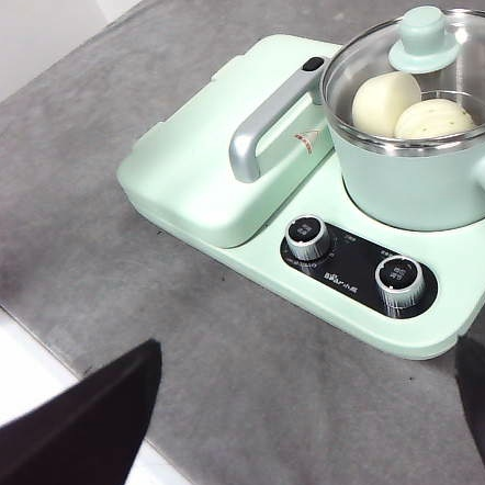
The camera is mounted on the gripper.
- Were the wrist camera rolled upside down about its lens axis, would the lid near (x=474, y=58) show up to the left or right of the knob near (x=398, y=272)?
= left
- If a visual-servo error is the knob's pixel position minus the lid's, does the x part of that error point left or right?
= left
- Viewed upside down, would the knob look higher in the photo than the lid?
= yes
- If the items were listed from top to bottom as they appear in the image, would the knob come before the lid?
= no
